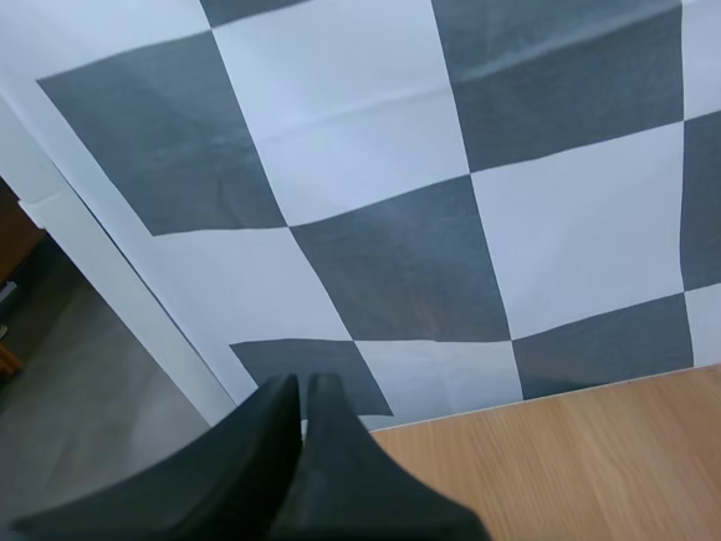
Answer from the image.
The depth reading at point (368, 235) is 0.414 m.
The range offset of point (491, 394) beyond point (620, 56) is 0.170 m.
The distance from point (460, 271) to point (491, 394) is 0.160 m.
